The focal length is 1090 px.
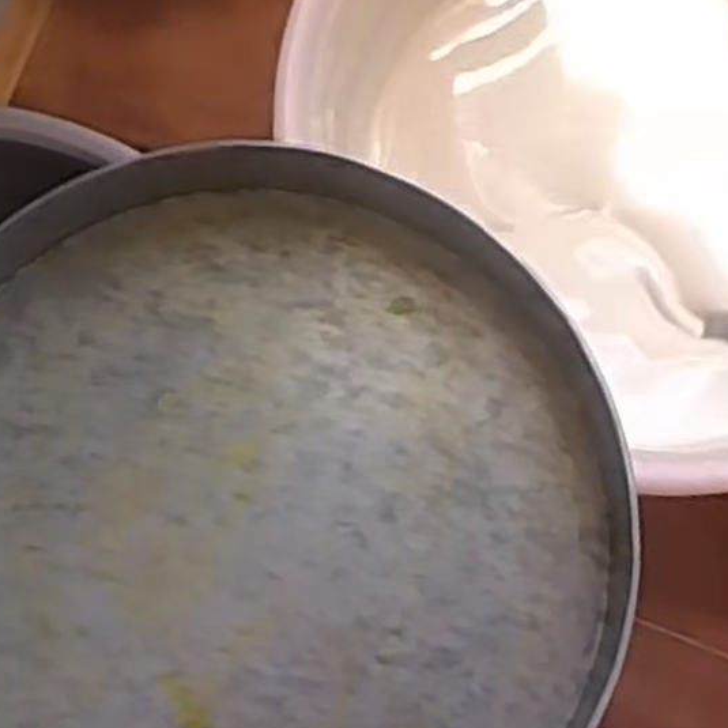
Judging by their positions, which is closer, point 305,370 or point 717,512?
point 305,370

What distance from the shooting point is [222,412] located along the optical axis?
0.474 metres

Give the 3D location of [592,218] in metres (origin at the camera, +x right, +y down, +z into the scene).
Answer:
(0.119, -0.074, 0.603)

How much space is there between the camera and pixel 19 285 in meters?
0.497

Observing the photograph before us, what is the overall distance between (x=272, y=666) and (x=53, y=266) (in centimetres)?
20.7

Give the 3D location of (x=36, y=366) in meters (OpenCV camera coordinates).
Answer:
(-0.149, 0.002, 0.488)

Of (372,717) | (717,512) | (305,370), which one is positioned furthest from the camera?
(717,512)

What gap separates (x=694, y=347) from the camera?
0.563 metres

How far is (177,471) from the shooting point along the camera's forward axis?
1.569ft

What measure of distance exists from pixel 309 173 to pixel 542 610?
0.207 m

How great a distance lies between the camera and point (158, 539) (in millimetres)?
468

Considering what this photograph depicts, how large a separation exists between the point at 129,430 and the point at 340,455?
97 millimetres

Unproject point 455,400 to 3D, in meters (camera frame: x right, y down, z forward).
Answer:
(0.039, 0.017, 0.477)

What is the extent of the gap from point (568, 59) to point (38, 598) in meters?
0.396

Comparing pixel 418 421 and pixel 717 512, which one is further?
pixel 717 512

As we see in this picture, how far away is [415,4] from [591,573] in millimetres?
328

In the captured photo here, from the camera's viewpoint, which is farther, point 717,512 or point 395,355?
point 717,512

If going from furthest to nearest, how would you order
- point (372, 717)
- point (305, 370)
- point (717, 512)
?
point (717, 512) > point (305, 370) > point (372, 717)

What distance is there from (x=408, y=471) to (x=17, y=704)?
0.198 metres

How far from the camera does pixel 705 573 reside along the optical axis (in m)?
0.579

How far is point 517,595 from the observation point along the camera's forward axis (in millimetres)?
452

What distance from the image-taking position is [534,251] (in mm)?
598

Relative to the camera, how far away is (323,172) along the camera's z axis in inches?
18.50
